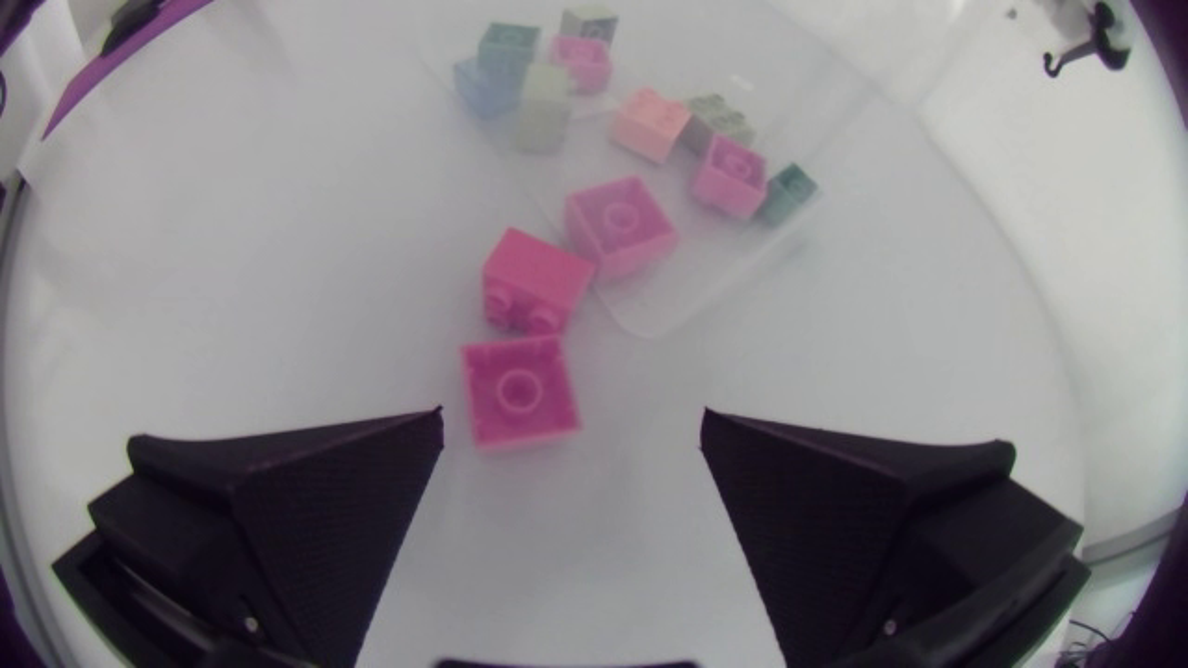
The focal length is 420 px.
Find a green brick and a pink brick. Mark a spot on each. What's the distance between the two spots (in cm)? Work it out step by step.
Green brick: pixel (789, 186), depth ≈ 18.4 cm
Pink brick: pixel (513, 370), depth ≈ 12.5 cm
Difference across the image ≈ 14.8 cm
Depth difference = 18.4 - 12.5 = 5.9 cm
Distance = √(difference across the image² + depth difference²) = √(14.8² + 5.9²) = 15.9 cm
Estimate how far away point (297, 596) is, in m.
0.040
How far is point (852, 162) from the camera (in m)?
0.257
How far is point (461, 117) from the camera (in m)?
0.198
